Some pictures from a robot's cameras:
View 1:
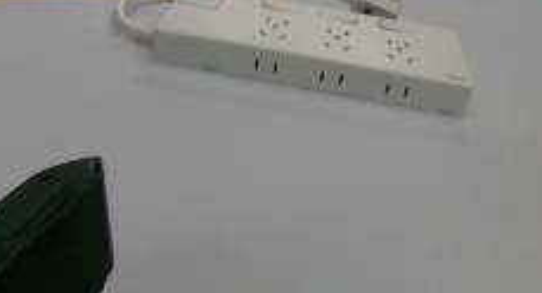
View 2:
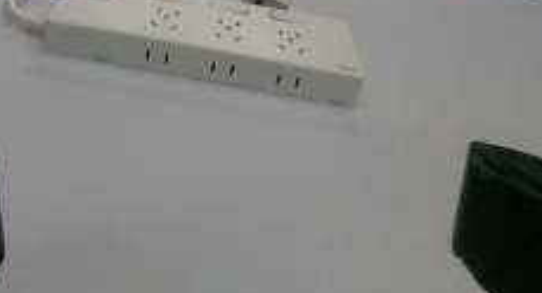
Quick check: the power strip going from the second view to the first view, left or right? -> Right
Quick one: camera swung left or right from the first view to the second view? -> Right
